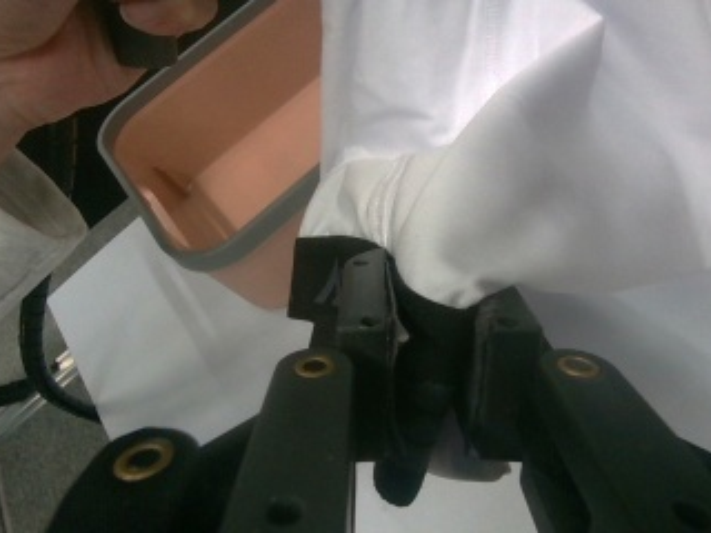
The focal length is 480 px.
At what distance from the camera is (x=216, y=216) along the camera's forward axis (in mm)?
402

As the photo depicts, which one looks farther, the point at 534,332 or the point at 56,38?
the point at 56,38

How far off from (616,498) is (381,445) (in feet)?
0.128

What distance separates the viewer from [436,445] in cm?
9.0

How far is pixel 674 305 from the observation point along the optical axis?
245 millimetres

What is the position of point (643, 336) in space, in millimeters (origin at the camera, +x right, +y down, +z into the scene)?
(148, 36, 243)

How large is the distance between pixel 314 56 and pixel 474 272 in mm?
380

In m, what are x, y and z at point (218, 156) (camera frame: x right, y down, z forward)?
(-0.119, -0.096, 0.426)

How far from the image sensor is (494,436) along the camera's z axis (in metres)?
0.080

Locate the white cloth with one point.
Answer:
(567, 143)

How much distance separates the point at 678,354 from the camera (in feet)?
0.765

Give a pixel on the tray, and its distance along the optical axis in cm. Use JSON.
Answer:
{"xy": [223, 134], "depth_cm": 41.6}

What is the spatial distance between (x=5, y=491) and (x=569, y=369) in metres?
1.444

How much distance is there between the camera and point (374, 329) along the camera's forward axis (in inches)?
3.12

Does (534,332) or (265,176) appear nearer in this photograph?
(534,332)

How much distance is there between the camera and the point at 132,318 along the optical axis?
0.378 m

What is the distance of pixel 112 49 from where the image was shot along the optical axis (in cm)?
18.2

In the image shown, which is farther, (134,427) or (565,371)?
(134,427)
